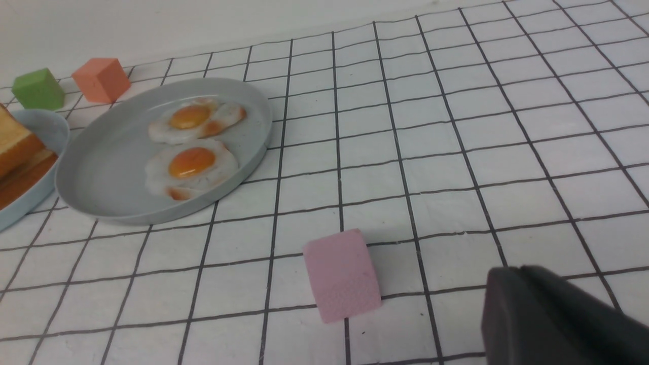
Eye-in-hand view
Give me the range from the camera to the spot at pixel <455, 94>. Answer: Roughly 0.398 meters.
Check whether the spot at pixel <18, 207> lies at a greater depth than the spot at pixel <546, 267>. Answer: Yes.
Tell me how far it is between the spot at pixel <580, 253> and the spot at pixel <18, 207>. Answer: Roughly 0.409 meters.
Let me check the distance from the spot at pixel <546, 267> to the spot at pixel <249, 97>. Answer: Roughly 0.296 meters.
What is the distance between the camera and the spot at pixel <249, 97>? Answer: Roughly 0.436 meters.
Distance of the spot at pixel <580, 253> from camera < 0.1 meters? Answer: No.
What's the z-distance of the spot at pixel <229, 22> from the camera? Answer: Roughly 0.544 meters.
